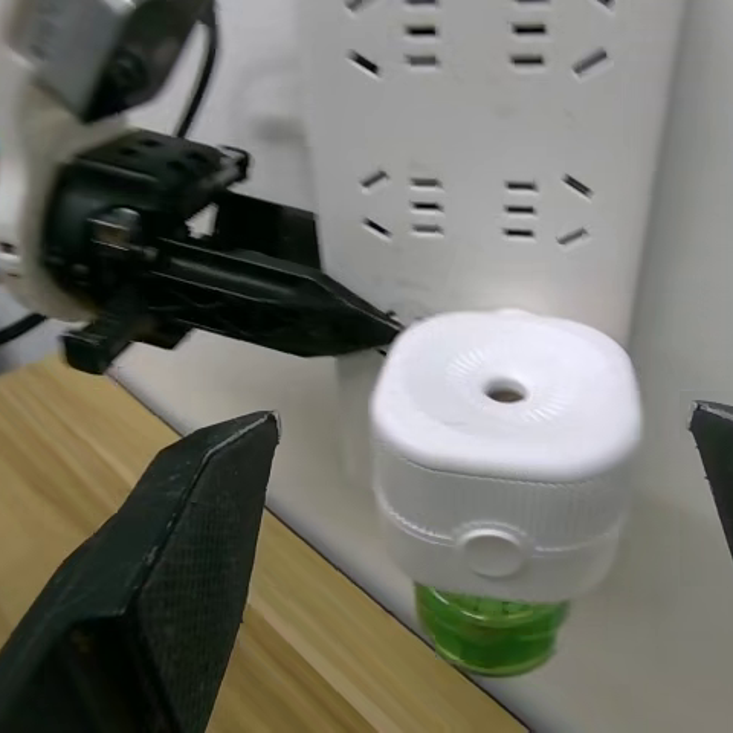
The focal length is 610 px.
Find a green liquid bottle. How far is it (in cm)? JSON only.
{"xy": [492, 628], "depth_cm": 13.9}
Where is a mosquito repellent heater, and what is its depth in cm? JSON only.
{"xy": [503, 434], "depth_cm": 11.1}
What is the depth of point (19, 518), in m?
0.421
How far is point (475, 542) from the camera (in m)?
0.111
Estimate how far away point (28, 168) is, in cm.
15.6
